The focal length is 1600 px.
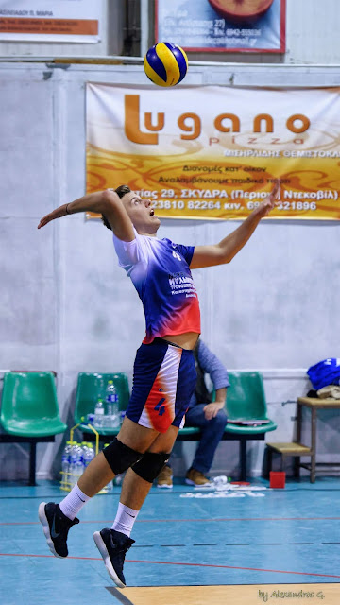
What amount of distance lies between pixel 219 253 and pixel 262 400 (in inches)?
315

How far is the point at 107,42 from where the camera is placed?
17.4 m

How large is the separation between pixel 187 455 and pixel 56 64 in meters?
4.40

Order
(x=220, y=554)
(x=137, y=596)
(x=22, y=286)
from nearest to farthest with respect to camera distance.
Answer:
(x=137, y=596), (x=220, y=554), (x=22, y=286)

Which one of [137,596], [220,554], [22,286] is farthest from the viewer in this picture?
[22,286]

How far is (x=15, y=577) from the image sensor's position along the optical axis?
33.9 ft

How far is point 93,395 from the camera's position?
1683 cm

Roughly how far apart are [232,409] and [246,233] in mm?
8384

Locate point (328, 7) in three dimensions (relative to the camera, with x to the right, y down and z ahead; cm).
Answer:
(177, -330, 1781)

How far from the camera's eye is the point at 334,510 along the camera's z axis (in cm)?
1427

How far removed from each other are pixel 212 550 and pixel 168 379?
3205 millimetres

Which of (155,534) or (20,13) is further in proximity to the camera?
(20,13)

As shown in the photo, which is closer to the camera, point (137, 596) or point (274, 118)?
point (137, 596)

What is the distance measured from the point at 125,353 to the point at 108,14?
369cm

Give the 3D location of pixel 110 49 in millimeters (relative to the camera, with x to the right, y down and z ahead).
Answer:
(-645, -2761, 17431)

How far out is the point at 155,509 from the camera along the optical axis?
1420 centimetres

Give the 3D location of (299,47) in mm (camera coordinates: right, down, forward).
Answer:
(1444, -2830, 17732)

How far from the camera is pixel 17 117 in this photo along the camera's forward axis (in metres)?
17.0

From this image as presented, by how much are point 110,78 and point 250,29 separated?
1663 millimetres

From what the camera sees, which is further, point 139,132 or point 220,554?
point 139,132

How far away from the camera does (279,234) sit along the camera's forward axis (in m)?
17.6

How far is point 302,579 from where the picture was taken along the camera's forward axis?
33.3 feet

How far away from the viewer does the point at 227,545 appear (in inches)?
467
